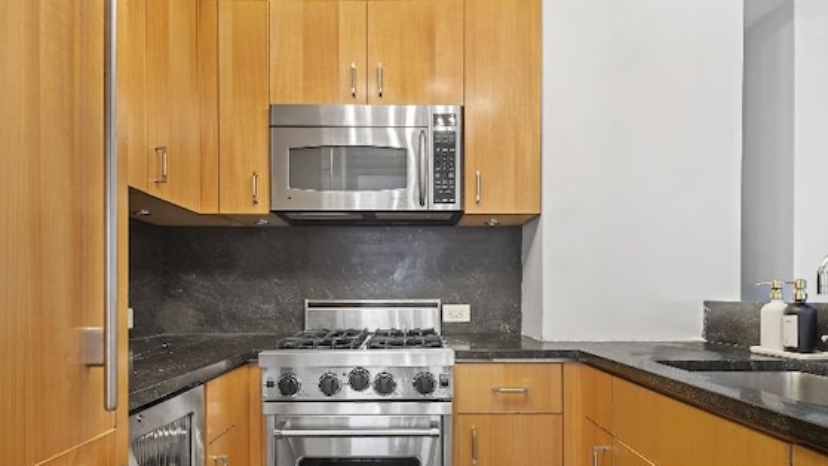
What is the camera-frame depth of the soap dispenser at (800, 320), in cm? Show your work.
Opposite edges: (800, 278), (800, 353)
Real size parallel to the image plane ≈ 23.4 cm
Size in the image = 353 - 278 = 75 px
Focal length ≈ 630 px
Depth = focal length * real size / size in the image = 630 * 23.4 / 75 = 196.6 cm
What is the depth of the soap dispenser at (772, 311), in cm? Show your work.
Opposite edges: (774, 279), (769, 351)
Real size parallel to the image plane ≈ 24.2 cm
Size in the image = sqrt((774 - 769)^2 + (351 - 279)^2) = 72 px
Depth = focal length * real size / size in the image = 630 * 24.2 / 72 = 211.8 cm
